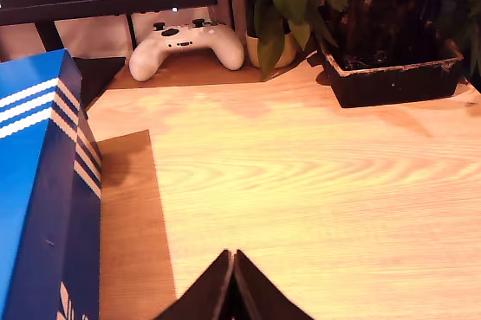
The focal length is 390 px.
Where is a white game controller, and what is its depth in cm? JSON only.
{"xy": [214, 35], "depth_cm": 53.2}
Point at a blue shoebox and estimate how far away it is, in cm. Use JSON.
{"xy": [22, 154], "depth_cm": 21.4}
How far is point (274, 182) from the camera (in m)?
0.343
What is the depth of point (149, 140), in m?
0.424
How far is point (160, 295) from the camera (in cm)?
26.8
